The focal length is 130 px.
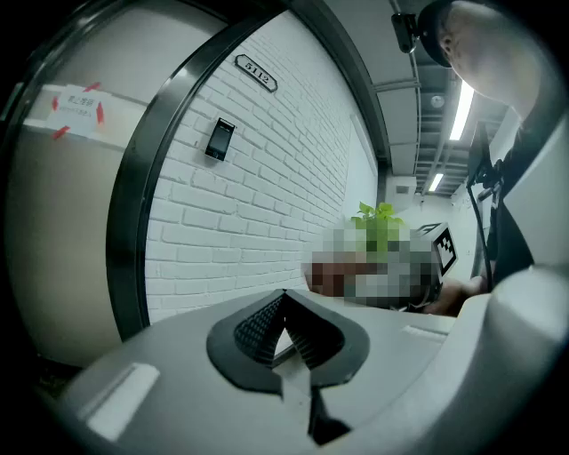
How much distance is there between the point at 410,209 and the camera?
2831mm

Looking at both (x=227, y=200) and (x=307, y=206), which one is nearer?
(x=227, y=200)

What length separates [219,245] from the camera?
48.0cm

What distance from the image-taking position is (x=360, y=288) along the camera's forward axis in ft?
0.434

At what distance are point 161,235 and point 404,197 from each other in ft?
14.612

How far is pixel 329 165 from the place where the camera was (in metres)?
1.011

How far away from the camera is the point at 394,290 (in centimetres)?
12.3

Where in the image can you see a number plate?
(257, 73)

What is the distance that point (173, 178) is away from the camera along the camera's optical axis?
1.101ft

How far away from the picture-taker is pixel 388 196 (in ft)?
9.756

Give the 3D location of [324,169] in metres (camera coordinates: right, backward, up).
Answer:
(0.295, -0.954, 0.434)

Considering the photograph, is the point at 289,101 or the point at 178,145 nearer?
the point at 178,145

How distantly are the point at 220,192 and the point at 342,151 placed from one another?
127.2 centimetres

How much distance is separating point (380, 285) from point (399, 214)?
3.983 metres

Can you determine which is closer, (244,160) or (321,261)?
(321,261)

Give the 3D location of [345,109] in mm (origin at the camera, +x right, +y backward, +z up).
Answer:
(716, -1218, 1390)

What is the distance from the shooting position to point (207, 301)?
1.502 ft

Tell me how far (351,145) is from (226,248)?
5.696 ft
